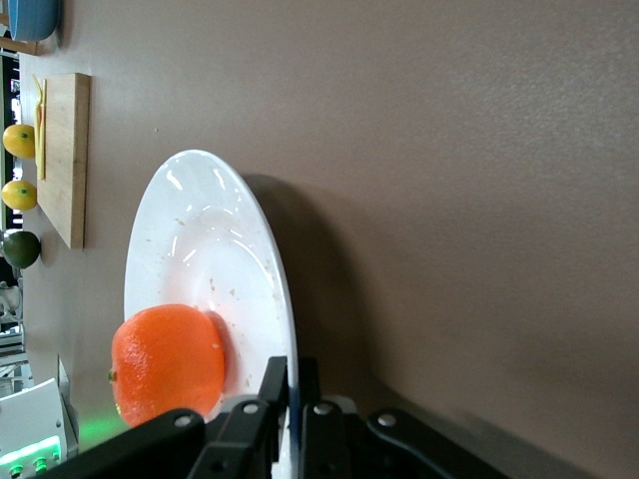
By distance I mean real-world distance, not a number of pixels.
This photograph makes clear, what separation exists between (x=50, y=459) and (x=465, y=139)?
0.772m

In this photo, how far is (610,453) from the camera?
0.336 feet

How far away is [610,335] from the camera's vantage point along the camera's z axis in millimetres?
101

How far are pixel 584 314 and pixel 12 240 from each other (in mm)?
994

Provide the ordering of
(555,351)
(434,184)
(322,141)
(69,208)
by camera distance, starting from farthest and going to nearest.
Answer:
(69,208) → (322,141) → (434,184) → (555,351)

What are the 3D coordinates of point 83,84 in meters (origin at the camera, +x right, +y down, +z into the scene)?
(-0.307, -0.202, 0.491)

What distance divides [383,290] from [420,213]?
3.5 cm

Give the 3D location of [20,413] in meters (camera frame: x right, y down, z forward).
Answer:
(-0.482, 0.276, 0.612)

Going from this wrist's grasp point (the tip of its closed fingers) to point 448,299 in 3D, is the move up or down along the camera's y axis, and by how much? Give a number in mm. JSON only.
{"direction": "up", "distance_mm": 39}

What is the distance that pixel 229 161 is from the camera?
24.2 cm

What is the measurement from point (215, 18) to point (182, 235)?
0.470ft

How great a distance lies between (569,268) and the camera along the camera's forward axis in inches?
4.24

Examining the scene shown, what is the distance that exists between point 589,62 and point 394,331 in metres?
0.107

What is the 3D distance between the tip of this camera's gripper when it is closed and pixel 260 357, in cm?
5.0

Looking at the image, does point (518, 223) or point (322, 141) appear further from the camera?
point (322, 141)

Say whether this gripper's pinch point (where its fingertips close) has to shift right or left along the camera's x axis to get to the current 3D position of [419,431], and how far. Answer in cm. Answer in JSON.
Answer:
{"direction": "right", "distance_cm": 3.8}

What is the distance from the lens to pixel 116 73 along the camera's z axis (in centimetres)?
40.9

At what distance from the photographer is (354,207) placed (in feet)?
0.545

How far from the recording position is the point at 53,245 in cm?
72.2

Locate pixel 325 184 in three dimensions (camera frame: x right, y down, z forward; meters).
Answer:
(0.002, -0.026, 0.179)

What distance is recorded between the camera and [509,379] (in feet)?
0.396

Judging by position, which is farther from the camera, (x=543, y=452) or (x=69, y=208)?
(x=69, y=208)

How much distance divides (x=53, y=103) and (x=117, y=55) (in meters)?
0.281

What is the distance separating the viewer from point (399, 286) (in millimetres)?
150

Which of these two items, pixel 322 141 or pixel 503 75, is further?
pixel 322 141

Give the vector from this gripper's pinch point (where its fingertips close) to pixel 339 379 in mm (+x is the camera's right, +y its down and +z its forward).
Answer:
(19, 3, 11)

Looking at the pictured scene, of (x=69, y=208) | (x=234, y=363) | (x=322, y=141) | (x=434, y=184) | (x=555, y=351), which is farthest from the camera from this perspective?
(x=69, y=208)
